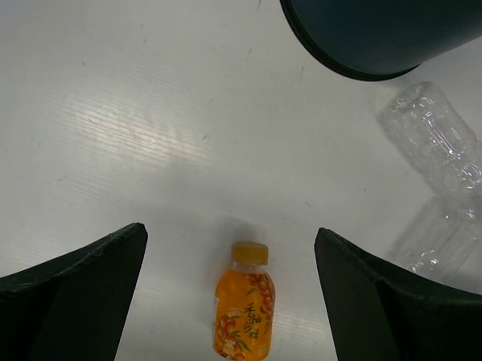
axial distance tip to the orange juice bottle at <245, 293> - 44 millimetres.
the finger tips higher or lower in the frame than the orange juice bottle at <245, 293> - Higher.
